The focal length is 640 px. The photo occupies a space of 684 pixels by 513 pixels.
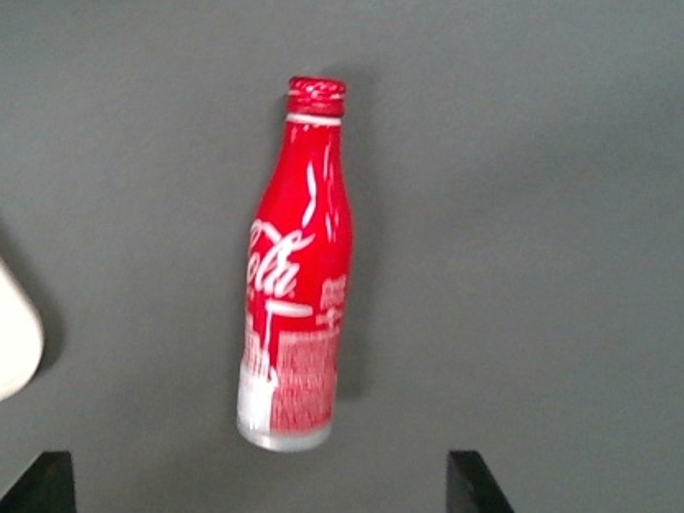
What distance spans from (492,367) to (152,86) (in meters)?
0.25

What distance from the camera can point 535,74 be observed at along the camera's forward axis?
13.27 inches

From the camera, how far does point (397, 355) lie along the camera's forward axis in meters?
0.37

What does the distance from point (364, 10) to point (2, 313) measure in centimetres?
25.4

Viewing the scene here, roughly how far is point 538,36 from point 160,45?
0.637 feet

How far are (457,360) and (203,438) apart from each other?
0.513 feet

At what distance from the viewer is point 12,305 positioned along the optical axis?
0.34 m

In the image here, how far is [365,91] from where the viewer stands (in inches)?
13.01

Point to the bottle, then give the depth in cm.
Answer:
[296,281], 29.3 cm

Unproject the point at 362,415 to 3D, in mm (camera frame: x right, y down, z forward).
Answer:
(12, 94, 377)

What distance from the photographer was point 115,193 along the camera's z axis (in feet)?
1.08

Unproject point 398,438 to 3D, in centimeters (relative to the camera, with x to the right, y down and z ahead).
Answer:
(3.3, 10.8, 38.3)

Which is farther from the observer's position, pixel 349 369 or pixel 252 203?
pixel 349 369

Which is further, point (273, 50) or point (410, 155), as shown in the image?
point (410, 155)

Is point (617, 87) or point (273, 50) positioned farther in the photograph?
point (617, 87)

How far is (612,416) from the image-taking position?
1.289ft

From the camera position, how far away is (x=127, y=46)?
31.2cm

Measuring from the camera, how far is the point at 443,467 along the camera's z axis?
391 mm
